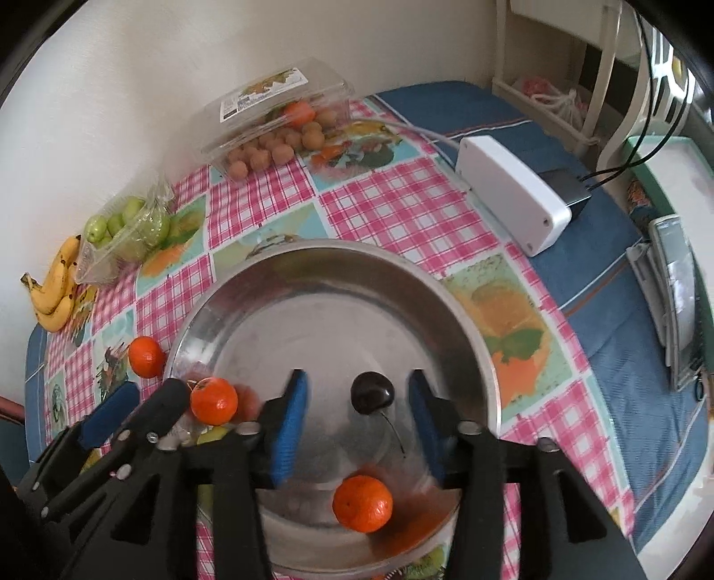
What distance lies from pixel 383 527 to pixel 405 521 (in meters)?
0.016

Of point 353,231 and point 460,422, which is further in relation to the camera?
point 353,231

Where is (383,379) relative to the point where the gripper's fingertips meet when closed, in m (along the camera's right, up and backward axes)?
(0.016, -0.008, -0.032)

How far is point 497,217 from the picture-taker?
0.682 feet

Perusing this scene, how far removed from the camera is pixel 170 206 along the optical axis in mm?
275

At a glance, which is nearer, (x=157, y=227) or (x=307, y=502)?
(x=307, y=502)

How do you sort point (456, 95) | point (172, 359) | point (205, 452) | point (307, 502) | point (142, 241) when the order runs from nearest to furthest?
point (205, 452), point (307, 502), point (172, 359), point (142, 241), point (456, 95)

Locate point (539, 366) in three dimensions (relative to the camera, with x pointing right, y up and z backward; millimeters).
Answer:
(130, -42, -159)

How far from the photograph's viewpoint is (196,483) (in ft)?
0.201

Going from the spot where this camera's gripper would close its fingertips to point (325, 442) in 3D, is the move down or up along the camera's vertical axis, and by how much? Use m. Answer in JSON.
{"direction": "down", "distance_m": 0.055}

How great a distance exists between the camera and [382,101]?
0.316 meters

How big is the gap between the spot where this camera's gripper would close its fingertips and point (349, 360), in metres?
0.058

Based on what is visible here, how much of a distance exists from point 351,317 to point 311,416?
0.076m

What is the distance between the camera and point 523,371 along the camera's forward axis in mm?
161

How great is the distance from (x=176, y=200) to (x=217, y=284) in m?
0.243

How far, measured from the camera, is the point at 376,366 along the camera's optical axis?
0.182 m

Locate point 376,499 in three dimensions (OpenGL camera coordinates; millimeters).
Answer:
(11, -107, -125)

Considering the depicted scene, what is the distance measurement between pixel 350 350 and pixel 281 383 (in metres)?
0.056

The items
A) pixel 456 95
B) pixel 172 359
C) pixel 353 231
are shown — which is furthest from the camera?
pixel 456 95

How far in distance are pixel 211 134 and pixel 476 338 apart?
0.305 metres

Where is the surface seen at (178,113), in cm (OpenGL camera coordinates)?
(-24.7, 26.9, -24.9)

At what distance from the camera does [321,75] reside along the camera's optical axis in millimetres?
217

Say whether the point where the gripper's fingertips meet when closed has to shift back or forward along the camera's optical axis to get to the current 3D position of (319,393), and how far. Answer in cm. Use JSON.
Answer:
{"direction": "forward", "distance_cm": 5.3}

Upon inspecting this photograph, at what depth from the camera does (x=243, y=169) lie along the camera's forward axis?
0.277 metres

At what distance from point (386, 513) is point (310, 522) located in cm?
6.5

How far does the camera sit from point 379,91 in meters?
0.330

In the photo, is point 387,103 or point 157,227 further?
point 387,103
